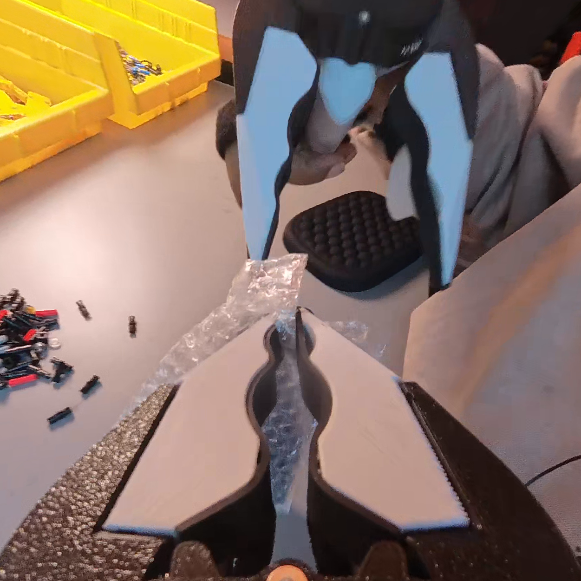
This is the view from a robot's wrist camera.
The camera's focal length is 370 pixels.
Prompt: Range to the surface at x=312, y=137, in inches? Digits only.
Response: 8.6

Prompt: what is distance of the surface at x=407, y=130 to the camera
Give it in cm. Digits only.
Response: 18.4

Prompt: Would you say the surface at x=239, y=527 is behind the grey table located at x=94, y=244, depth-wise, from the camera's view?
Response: No.

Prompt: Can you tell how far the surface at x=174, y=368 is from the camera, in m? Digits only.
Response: 0.146

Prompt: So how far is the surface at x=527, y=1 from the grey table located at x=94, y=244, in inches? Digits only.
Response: 44.6

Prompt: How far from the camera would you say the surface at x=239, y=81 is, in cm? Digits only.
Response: 17.0

